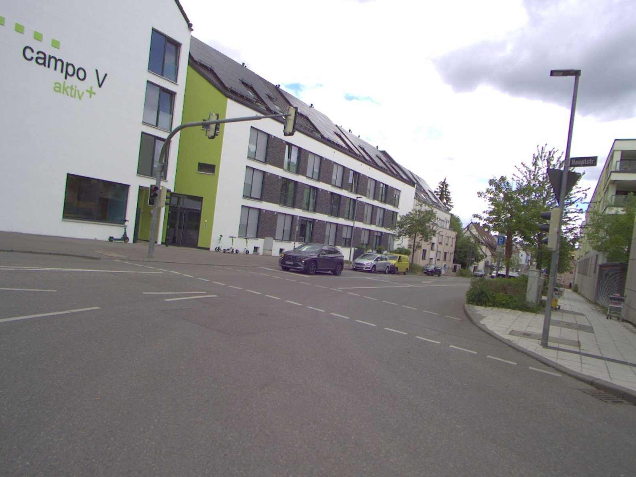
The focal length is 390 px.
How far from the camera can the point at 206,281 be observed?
1134cm

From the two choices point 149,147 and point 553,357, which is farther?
point 149,147

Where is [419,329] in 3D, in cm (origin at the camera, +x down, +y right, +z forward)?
(197, 228, 871)

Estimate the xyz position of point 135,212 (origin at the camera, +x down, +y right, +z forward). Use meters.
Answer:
(-1.47, -10.63, 23.27)

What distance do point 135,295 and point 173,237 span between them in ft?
78.7

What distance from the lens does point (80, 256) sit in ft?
47.2

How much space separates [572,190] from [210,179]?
2355 cm

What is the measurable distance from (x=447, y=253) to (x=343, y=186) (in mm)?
35887

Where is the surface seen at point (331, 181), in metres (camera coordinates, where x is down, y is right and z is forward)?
(-5.44, 1.38, 39.47)

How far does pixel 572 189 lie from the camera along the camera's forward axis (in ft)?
28.3

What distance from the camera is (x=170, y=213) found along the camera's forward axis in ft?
91.0

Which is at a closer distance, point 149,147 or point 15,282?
point 15,282

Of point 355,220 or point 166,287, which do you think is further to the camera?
point 355,220

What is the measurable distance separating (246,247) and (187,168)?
22.2 feet

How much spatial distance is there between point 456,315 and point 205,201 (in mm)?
20599

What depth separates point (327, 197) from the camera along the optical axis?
1541 inches

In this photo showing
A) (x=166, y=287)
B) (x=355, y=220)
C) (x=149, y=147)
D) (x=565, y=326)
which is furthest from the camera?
(x=355, y=220)

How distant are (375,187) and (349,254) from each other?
9.18 m

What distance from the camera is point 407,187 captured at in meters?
55.0

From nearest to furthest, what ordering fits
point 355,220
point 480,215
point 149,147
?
point 480,215 → point 149,147 → point 355,220

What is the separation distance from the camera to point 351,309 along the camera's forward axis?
1012cm

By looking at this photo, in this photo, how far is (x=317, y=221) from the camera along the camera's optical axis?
3809cm

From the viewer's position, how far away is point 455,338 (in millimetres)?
8235
